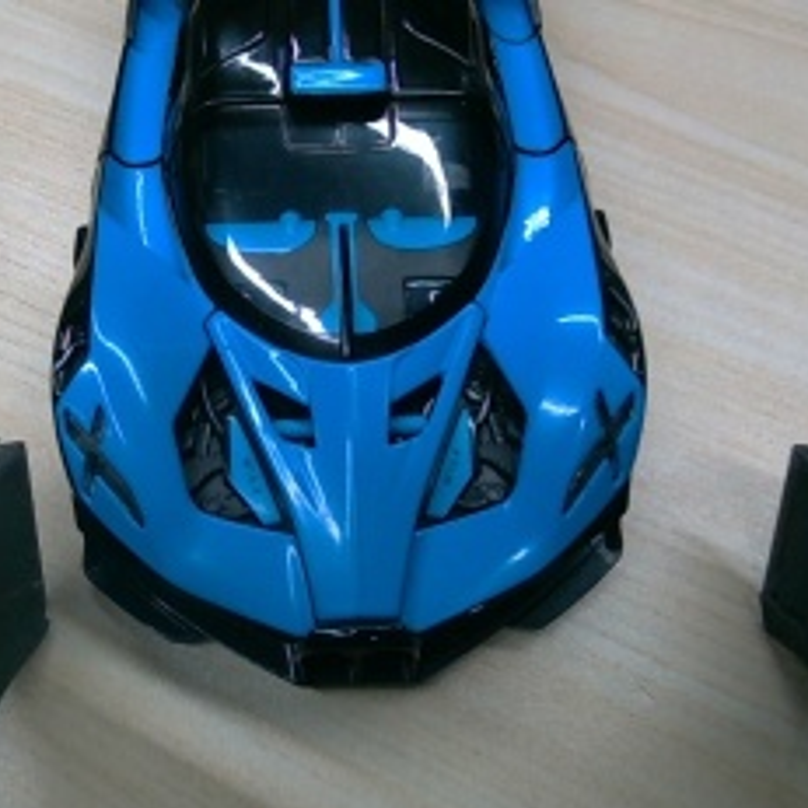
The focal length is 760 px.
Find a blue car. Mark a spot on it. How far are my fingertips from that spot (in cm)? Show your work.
Where the fingertips would meet: pixel (394, 463), depth ≈ 11.2 cm
Blue car: pixel (348, 351), depth ≈ 8.7 cm
Ahead = object depth - fingertip depth = 8.7 - 11.2 = -2.5 cm
Right of the fingertips ≈ -0.7 cm
Down from the fingertips ≈ -1.4 cm
Total distance = sqrt(ahead^2 + right^2 + down^2) = sqrt((-2.5)^2 + (-0.7)^2 + (-1.4)^2) = 2.9 cm
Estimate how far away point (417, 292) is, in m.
0.091
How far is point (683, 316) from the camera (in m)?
0.117
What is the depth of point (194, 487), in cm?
8.2
